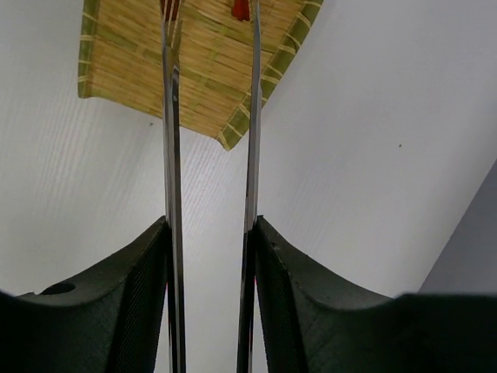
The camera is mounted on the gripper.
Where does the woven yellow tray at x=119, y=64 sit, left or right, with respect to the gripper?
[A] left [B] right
A

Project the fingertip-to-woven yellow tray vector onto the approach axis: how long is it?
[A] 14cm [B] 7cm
A

